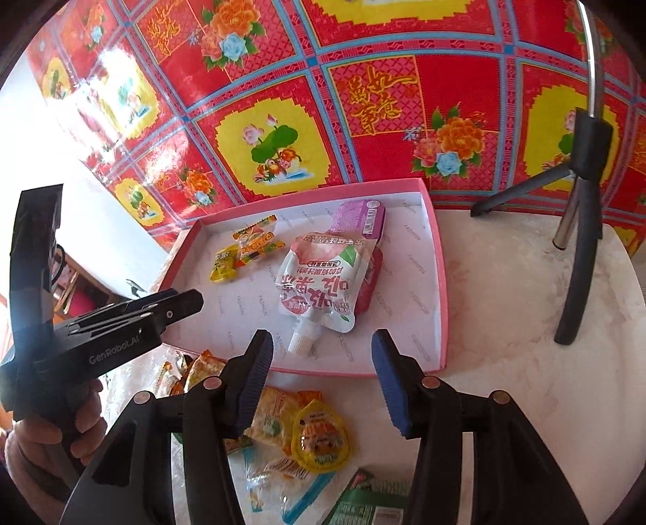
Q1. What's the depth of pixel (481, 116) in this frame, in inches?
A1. 5.3 in

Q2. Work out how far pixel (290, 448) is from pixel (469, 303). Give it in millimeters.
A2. 157 mm

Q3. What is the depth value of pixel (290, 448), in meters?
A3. 0.122 m

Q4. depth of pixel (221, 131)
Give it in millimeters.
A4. 204 mm

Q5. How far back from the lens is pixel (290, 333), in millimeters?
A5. 191 mm

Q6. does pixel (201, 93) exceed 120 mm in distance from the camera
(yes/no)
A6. yes

